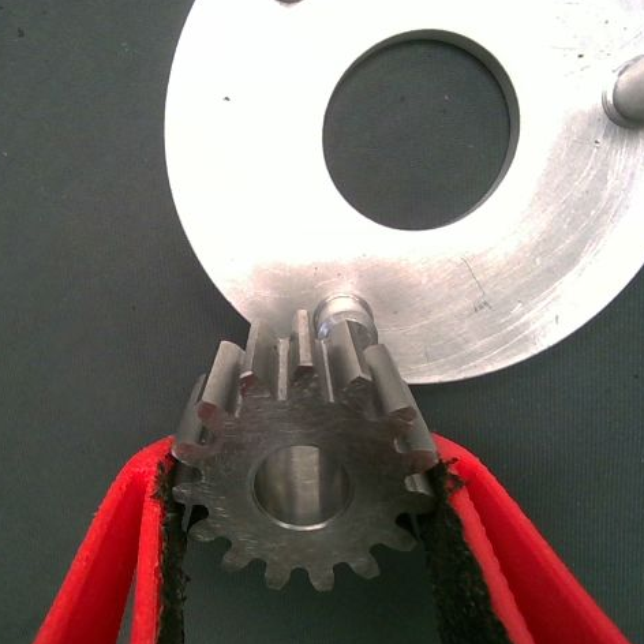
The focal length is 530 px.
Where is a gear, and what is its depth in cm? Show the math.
Location: (324, 468)
Endpoints: (193, 505), (413, 404)
Size in the image = sqrt((413 - 193)^2 + (505 - 404)^2) = 242 px
Real size: about 3.7 cm
Depth = focal length * real size / size in the image = 530 * 3.7 / 242 = 8.1 cm
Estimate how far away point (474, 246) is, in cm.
13.7
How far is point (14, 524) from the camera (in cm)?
17.5
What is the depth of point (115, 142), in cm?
14.8
